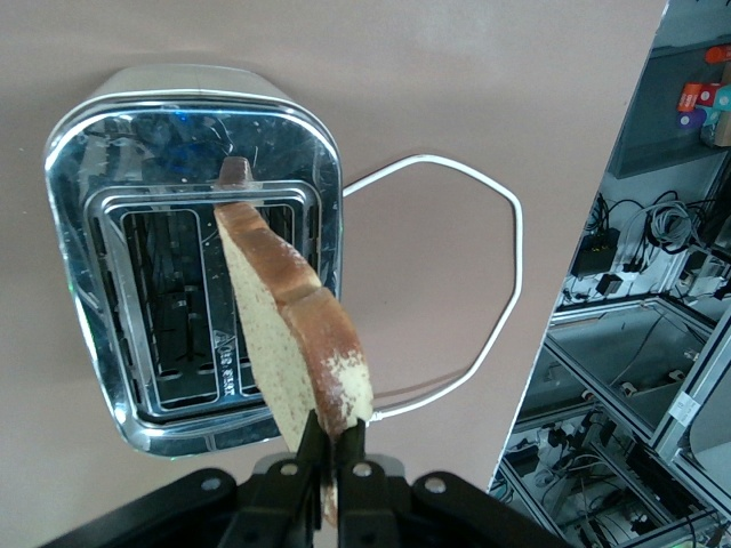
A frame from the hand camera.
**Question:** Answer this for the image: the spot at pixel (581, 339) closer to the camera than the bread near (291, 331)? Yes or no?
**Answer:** No

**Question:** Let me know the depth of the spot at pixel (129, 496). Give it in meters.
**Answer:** Approximately 0.556 meters.

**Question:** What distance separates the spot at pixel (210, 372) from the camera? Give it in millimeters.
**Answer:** Approximately 302 millimeters.

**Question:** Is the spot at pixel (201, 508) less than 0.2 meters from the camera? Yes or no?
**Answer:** Yes

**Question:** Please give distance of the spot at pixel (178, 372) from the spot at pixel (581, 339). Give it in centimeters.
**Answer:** 213.8 centimeters

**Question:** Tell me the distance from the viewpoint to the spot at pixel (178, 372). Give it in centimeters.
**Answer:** I'd estimate 29.4 centimeters.

